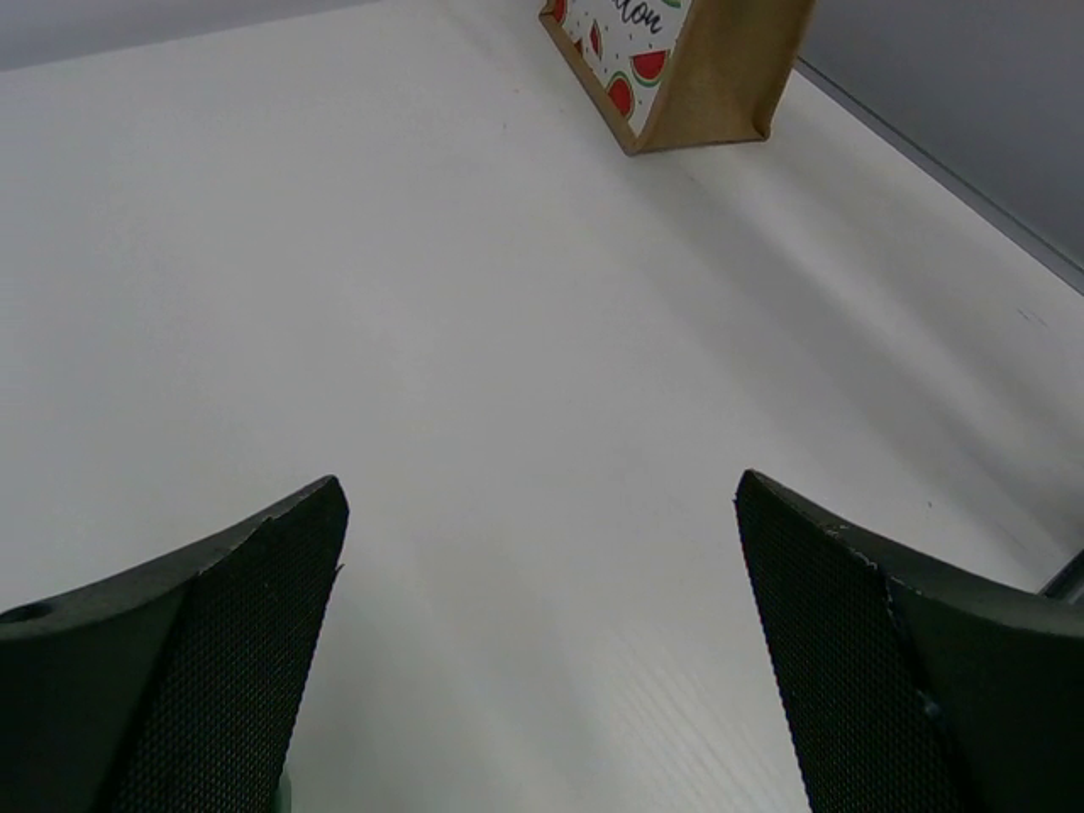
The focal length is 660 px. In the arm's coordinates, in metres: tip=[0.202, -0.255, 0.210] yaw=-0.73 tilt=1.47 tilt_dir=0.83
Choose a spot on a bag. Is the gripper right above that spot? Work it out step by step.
Bag: pixel (674, 71)
Spot straight below the gripper: (488, 675)
Error right in the image ≈ 0.110 m
Error up in the image ≈ 0.396 m
Image right, in the arm's axes = (cos(yaw), sin(yaw)) = (cos(-0.73), sin(-0.73)) = (0.745, -0.667)
Image up, in the arm's axes = (-sin(yaw), cos(yaw)) = (0.667, 0.745)
Move = error right × image right + error up × image up = 0.110 × (0.745, -0.667) + 0.396 × (0.667, 0.745) = (0.346, 0.222) m
Goal = tip + move = (0.202, -0.255) + (0.346, 0.222) = (0.548, -0.033) m
Length of the move = √(0.346² + 0.222²) = 0.411 m
Lined up (within 0.02 m)? 0.411 ≥ 0.02, so no
